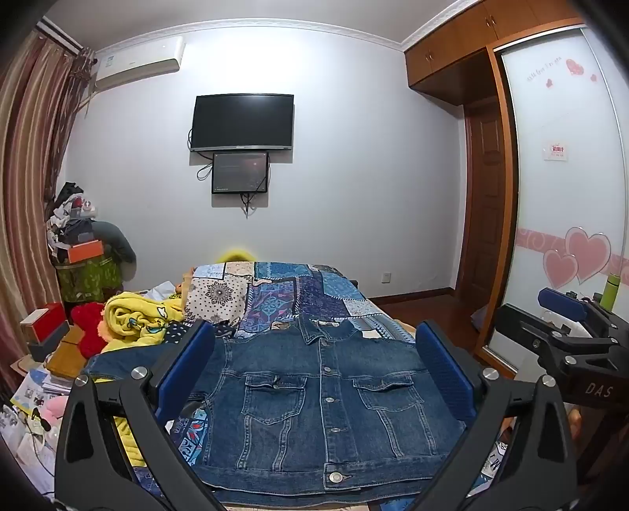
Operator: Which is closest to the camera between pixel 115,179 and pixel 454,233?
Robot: pixel 115,179
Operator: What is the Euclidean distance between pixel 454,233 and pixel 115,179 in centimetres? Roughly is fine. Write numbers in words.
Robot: three hundred fifteen centimetres
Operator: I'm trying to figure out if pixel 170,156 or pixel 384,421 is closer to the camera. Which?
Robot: pixel 384,421
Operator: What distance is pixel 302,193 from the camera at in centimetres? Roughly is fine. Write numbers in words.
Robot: one hundred seventy-five centimetres
